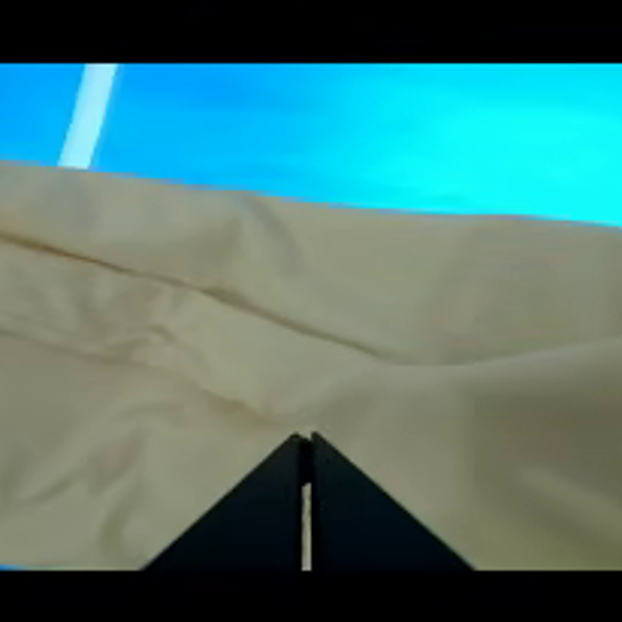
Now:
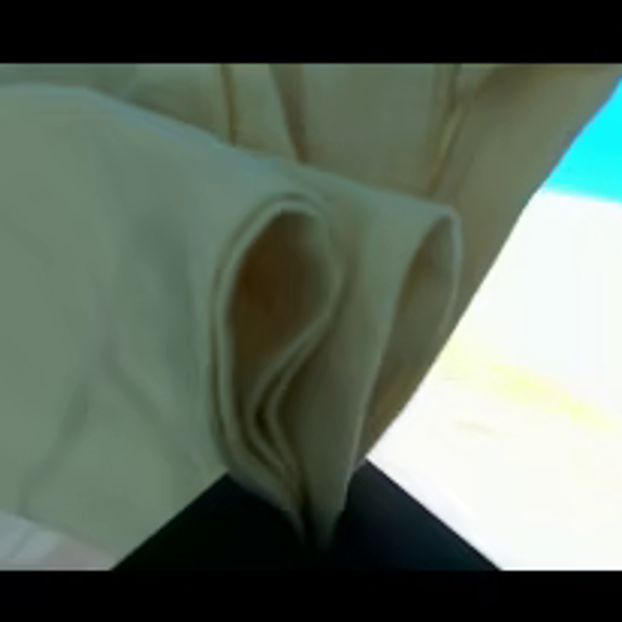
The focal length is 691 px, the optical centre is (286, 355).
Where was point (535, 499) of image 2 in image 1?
out of view
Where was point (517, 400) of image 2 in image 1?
out of view
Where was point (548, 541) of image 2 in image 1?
out of view
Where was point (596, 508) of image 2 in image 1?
out of view
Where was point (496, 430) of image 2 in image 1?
out of view
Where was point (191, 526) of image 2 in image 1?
on the gripper
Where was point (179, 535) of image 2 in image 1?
on the gripper
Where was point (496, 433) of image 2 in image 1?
out of view
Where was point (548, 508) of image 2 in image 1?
out of view
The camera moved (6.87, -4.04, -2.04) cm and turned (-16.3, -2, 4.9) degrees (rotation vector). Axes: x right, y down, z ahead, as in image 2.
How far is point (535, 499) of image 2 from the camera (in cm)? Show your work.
Same point in image 1: out of view, so can't triangulate
Depth ~ 24.1 cm
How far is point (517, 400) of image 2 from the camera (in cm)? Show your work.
Same point in image 1: out of view, so can't triangulate
Depth ~ 23.8 cm
